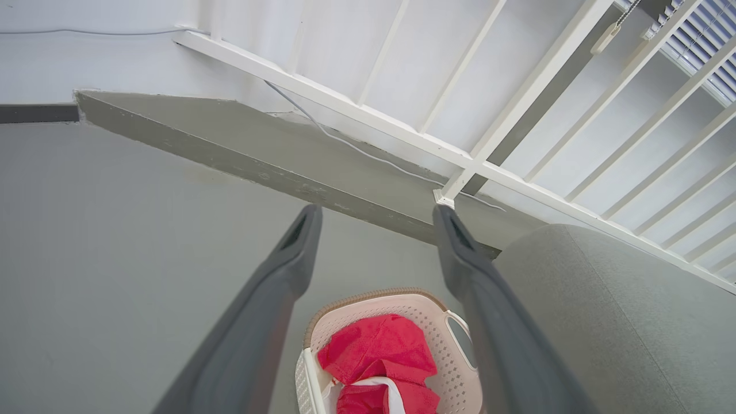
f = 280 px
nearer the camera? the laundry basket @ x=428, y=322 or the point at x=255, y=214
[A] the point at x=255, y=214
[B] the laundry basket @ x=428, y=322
B

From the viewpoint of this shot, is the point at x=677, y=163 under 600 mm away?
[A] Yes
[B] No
B

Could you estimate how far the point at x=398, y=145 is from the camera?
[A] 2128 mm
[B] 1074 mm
B

